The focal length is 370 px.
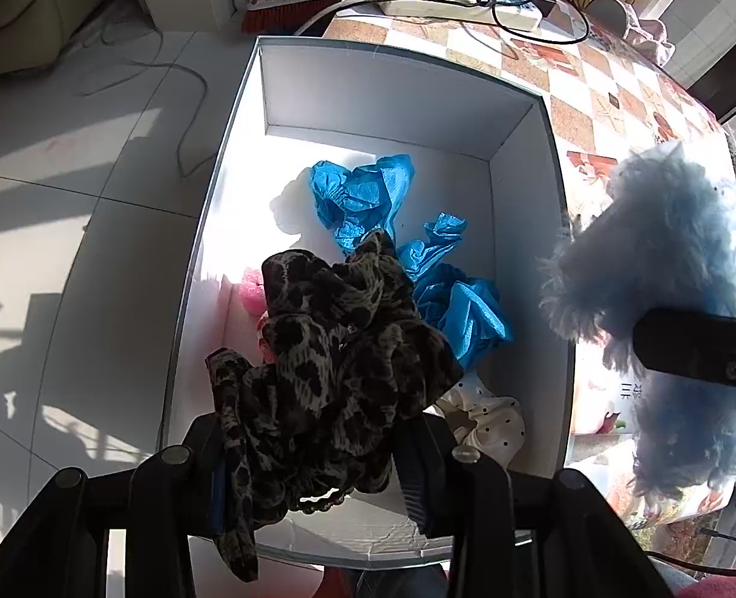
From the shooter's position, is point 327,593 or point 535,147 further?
point 327,593

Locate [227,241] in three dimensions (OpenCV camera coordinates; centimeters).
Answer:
(-8.5, -3.5, 21.3)

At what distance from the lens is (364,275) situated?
0.102 metres

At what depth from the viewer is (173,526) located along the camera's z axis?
50 millimetres

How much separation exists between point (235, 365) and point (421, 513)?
5.8 cm

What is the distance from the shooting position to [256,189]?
0.267 m

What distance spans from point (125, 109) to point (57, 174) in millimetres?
286

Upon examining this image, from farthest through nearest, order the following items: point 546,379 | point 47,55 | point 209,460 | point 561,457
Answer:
1. point 47,55
2. point 546,379
3. point 561,457
4. point 209,460

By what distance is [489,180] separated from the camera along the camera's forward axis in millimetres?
304

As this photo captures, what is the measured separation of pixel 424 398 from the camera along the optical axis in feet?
0.303

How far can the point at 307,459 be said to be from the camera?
0.276ft

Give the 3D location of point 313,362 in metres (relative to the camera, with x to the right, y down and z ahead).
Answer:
(-0.012, 0.014, 0.081)

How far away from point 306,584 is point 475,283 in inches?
33.64

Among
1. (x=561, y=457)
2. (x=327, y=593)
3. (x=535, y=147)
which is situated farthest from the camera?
(x=327, y=593)

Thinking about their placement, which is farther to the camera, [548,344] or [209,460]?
[548,344]

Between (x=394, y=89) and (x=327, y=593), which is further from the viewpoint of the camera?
(x=327, y=593)

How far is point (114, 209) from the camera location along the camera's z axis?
77.6 cm

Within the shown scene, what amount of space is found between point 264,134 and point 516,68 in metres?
0.300

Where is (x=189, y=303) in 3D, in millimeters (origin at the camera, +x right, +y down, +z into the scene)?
(-80, 2, 153)

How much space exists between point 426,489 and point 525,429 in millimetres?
164

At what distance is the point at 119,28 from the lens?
2.862 feet

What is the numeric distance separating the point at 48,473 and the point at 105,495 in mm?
1044

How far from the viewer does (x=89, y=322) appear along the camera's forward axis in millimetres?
719
